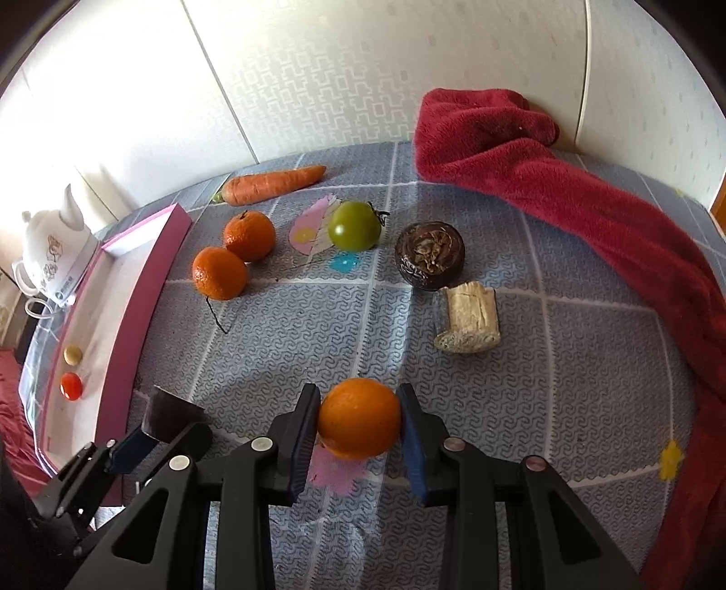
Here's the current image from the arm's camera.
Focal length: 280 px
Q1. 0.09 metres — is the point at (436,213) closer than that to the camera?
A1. No

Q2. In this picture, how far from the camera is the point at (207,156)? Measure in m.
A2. 0.292

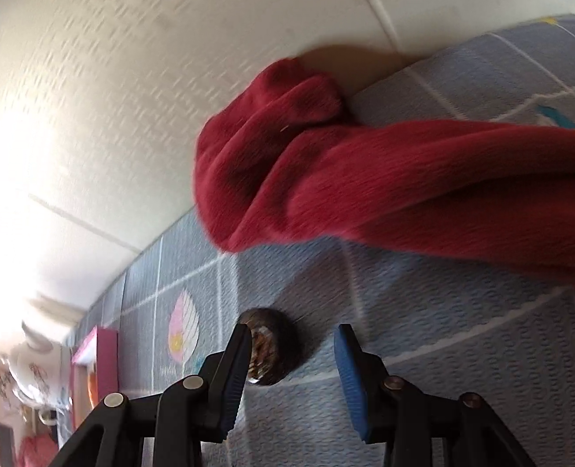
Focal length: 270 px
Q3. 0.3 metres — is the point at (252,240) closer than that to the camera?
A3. Yes

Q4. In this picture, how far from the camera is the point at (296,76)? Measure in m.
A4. 0.170

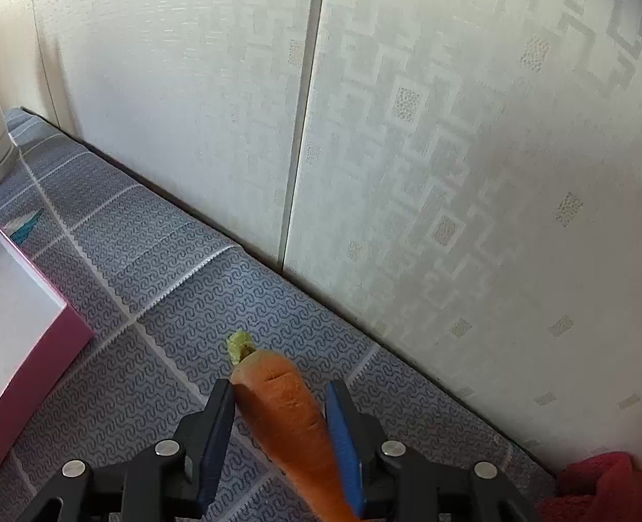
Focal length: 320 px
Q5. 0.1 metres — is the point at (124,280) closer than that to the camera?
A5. No

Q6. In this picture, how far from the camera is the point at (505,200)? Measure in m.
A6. 0.095

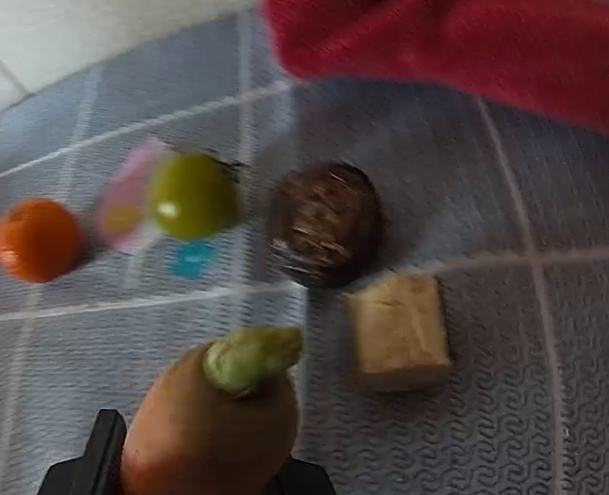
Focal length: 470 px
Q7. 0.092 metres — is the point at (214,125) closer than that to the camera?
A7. No

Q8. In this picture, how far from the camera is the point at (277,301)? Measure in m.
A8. 0.162

